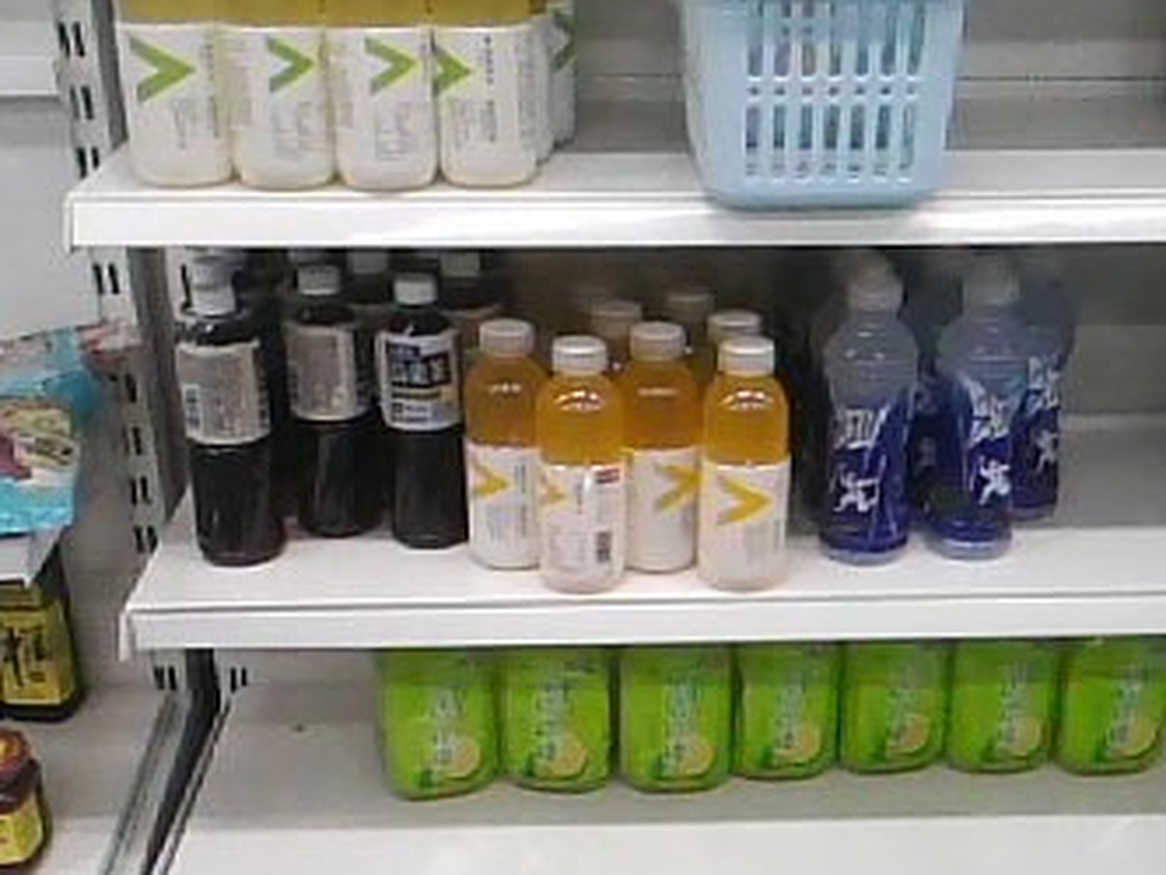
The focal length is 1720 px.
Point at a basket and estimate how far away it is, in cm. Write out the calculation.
Location: (828, 54)
Endpoints: (681, 31), (964, 31)
Size in pixels = 964 - 681 = 283 px
True size ~ 17.7 cm
Depth = focal length * true size / size in pixels = 1720 * 17.7 / 283 = 107.6 cm
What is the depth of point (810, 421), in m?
1.378
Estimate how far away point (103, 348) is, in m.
1.467
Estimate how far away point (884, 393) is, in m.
1.288
